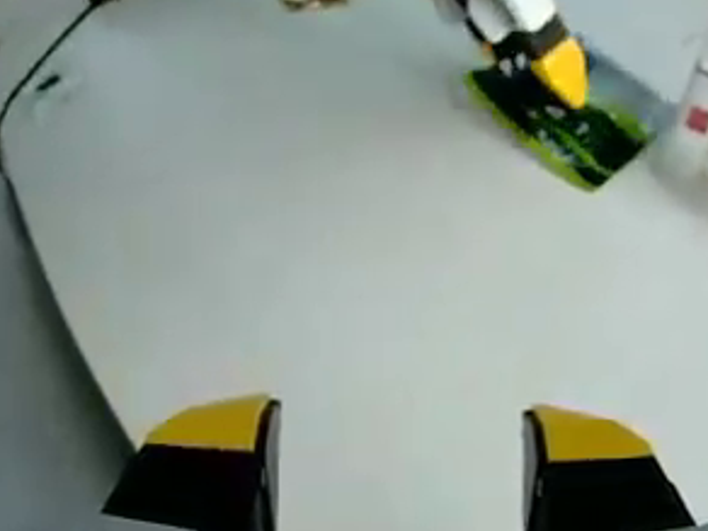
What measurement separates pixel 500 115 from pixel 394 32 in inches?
5.56

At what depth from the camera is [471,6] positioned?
9.98 inches

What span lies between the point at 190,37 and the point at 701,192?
402 millimetres

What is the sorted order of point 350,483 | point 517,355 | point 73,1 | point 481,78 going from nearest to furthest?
point 350,483
point 517,355
point 481,78
point 73,1

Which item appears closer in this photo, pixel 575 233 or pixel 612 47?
pixel 575 233

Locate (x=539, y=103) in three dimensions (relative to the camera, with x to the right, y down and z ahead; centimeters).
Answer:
(12.5, -10.6, 31.5)

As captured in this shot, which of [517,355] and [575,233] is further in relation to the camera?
[575,233]

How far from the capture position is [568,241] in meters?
0.25

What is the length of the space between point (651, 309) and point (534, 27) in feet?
0.52

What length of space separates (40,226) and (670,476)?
32.6 centimetres

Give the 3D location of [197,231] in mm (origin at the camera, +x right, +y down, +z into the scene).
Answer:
(-79, -15, 250)

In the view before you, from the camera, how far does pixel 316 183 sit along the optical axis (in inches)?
10.74

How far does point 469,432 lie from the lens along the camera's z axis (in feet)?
0.61

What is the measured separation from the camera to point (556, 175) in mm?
280

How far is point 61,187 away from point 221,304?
5.35 inches

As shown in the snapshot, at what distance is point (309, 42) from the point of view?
377 millimetres

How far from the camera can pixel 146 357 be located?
0.20 meters

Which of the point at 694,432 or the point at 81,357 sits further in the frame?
the point at 81,357

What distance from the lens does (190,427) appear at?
0.09 m

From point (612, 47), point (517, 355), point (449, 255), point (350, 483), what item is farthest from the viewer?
point (612, 47)

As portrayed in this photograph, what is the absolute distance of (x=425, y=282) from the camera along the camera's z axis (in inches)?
9.16

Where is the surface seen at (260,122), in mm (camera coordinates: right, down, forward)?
(-59, -88, 308)

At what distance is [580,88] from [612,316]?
0.464 feet
